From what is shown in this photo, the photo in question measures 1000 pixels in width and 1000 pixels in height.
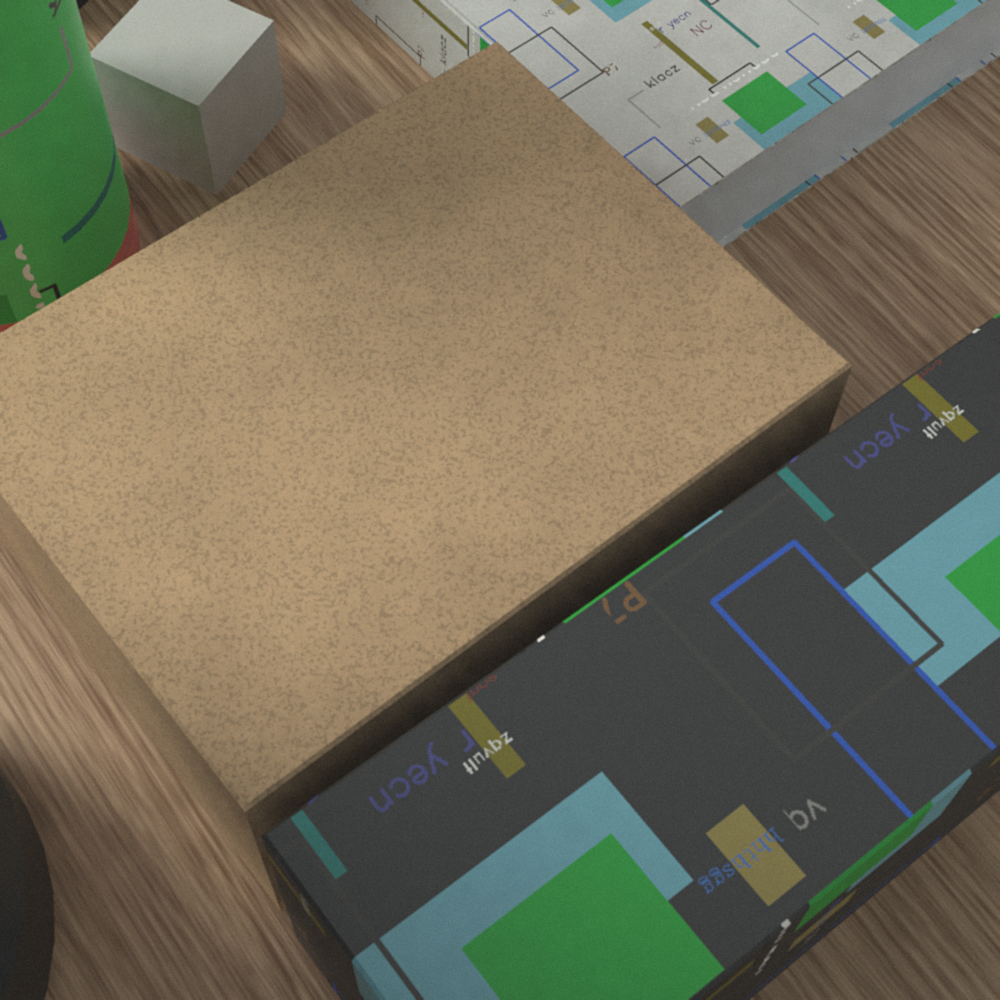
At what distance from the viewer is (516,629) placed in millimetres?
325

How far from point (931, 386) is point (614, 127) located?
0.12 meters

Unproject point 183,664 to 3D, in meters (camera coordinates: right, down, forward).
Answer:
(-0.059, 0.031, 0.311)

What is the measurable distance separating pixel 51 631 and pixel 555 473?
133 millimetres

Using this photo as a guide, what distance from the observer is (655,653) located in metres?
0.31

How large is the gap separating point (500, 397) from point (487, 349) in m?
0.01

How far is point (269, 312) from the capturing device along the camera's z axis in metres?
0.35

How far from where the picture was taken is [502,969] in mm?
280

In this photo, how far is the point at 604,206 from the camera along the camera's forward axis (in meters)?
0.37

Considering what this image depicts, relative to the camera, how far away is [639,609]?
31.4 cm

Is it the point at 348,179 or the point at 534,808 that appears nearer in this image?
the point at 534,808

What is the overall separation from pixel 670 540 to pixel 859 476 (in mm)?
43

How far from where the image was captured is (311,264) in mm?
357

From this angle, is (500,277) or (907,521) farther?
(500,277)

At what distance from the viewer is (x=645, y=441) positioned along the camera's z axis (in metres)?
0.34

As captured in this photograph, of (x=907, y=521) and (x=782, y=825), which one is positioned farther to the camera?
(x=907, y=521)

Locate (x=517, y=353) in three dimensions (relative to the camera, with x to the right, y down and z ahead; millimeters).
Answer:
(4, -31, 347)
